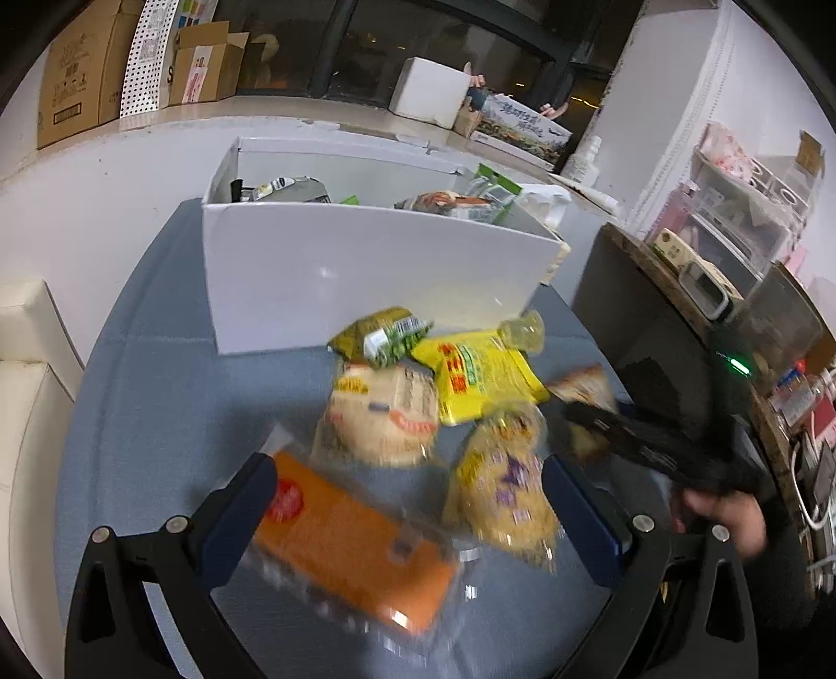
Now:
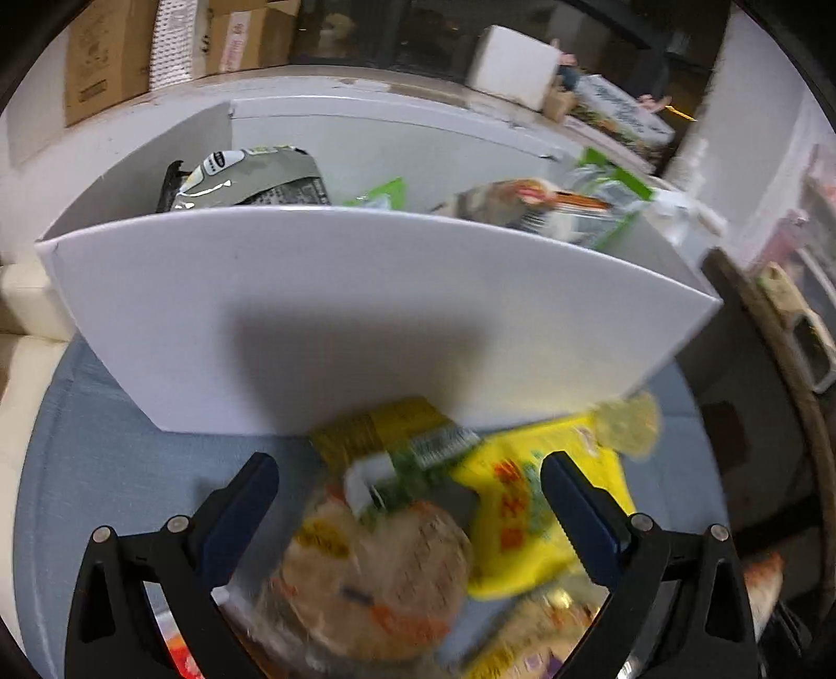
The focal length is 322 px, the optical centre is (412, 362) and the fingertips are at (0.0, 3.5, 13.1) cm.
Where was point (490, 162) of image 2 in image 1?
[415, 181]
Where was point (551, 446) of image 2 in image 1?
[473, 342]
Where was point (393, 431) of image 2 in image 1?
[384, 320]
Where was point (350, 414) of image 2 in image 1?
[356, 322]
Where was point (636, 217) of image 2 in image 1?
[511, 206]
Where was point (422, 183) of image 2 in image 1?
[370, 198]
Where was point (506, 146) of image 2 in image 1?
[424, 169]
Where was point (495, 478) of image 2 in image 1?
[440, 352]
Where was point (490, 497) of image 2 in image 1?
[440, 362]
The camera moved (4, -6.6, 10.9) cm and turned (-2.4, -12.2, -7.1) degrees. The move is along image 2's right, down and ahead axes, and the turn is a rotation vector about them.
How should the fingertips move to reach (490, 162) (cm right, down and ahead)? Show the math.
Match in image 1: (415, 181)
Lens distortion: too large to triangulate
Estimated depth: about 23.4 cm
Right of the camera: about 6.8 cm
Down from the camera: about -17.3 cm
Offset = (right, down, depth) - fingertips = (6.8, -17.3, 23.4) - (0.0, 3.5, 13.1) = (6.8, -20.8, 10.3) cm
If I closed now, would that point be between the fingertips? no
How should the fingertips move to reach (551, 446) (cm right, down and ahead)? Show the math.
Match in image 1: (473, 342)
Lens distortion: too large to triangulate
Estimated depth: about 15.9 cm
Right of the camera: about 7.6 cm
Down from the camera: about 4.6 cm
Offset = (right, down, depth) - fingertips = (7.6, 4.6, 15.9) - (0.0, 3.5, 13.1) = (7.6, 1.1, 2.8) cm
If I closed now, would that point be between the fingertips? no
